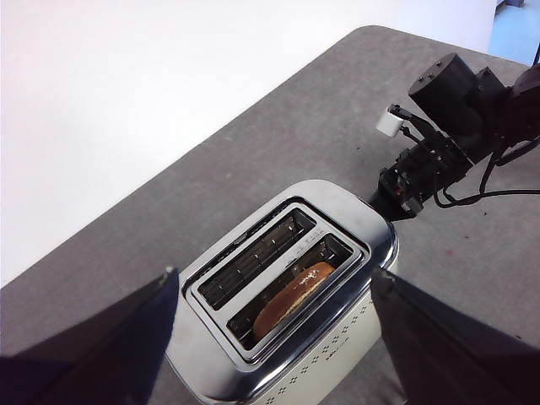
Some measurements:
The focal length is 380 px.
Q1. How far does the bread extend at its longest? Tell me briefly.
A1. Lengthwise, the bread comes in at around 98 millimetres.

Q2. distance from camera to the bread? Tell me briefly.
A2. The camera is separated from the bread by 365 millimetres.

